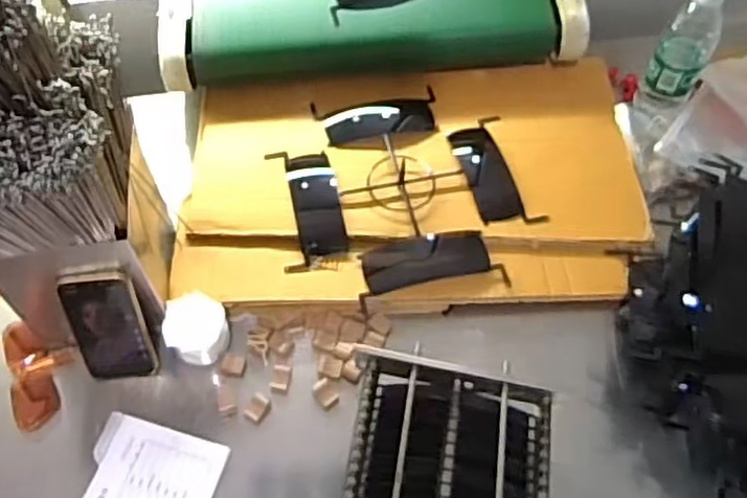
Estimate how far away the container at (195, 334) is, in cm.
79.6
